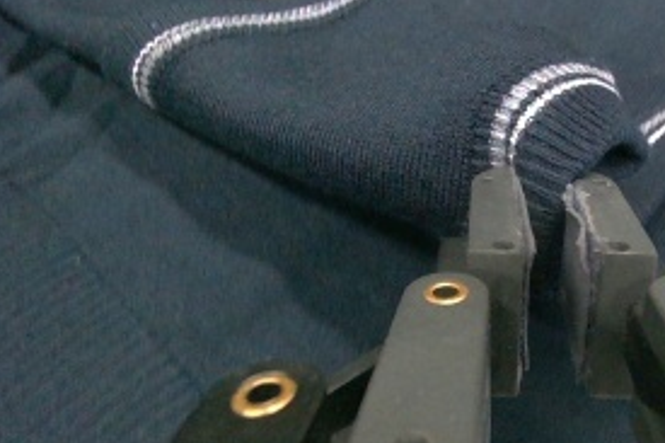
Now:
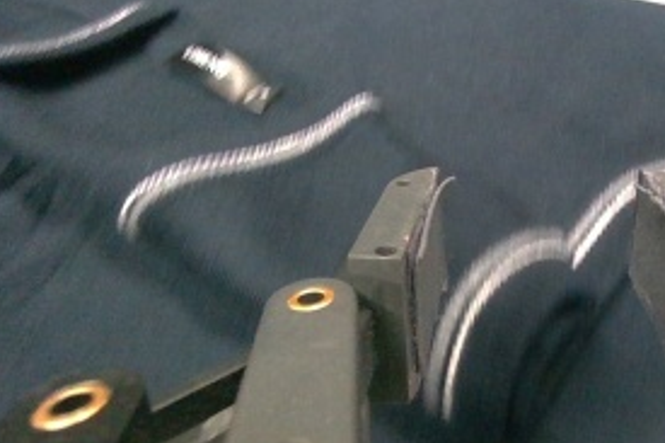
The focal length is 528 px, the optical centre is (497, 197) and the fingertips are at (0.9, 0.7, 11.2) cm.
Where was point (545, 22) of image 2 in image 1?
out of view
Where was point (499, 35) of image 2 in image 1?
out of view
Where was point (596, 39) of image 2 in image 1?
out of view
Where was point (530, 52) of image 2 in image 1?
out of view
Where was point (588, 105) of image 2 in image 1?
[631, 41]
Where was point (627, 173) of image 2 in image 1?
out of view
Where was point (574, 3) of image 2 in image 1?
out of view
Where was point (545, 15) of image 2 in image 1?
out of view
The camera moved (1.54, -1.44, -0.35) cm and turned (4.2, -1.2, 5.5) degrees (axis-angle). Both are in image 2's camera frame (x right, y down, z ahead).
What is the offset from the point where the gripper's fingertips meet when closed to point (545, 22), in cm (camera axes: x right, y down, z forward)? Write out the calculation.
Match in image 1: out of view, so can't triangulate
Depth ~ 25.8 cm
Right of the camera = (x - centre x) * depth / focal length = (545 - 497) * 25.8 / 528 = 2.3 cm
Down from the camera = (y - centre y) * depth / focal length = (22 - 197) * 25.8 / 528 = -8.6 cm
Offset = (right, down, depth) - fingertips = (2.3, -8.6, 25.8) - (0.9, 0.7, 11.2) = (1.4, -9.3, 14.6) cm
Between the fingers? no
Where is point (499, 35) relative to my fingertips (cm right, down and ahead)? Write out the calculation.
Match in image 1: out of view, so can't triangulate
Depth ~ 25.5 cm
Right of the camera = (x - centre x) * depth / focal length = (499 - 497) * 25.5 / 528 = 0.1 cm
Down from the camera = (y - centre y) * depth / focal length = (35 - 197) * 25.5 / 528 = -7.8 cm
Offset = (right, down, depth) - fingertips = (0.1, -7.8, 25.5) - (0.9, 0.7, 11.2) = (-0.8, -8.5, 14.3) cm
Between the fingers? no
